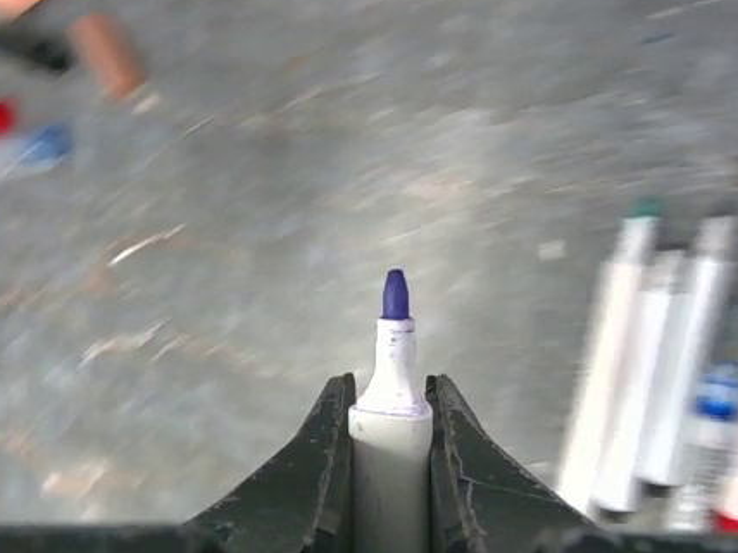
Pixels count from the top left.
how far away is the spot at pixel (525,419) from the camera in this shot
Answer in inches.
The spot at pixel (525,419) has a depth from the camera of 9.2 inches.
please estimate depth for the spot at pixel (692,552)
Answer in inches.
The distance from the camera to the spot at pixel (692,552) is 1.3 inches.
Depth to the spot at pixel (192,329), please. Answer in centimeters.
Along the camera's viewing axis, the spot at pixel (192,329) is 28.4 centimeters out.
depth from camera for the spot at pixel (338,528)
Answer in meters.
The estimated depth of the spot at pixel (338,528) from the camera is 0.078 meters.
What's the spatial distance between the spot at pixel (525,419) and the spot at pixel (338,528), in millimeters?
Taking depth into account, the spot at pixel (525,419) and the spot at pixel (338,528) are 165 millimeters apart.
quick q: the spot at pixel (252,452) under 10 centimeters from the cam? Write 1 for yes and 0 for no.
0
